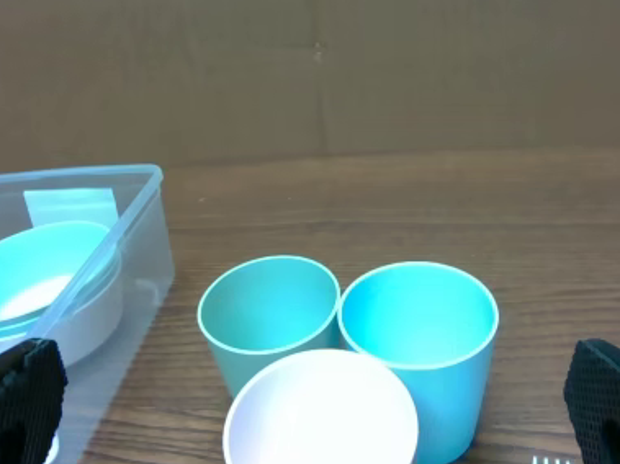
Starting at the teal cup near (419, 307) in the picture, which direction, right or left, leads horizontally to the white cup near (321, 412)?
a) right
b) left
b)
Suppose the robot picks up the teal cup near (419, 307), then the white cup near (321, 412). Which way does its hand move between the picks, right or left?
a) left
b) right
a)
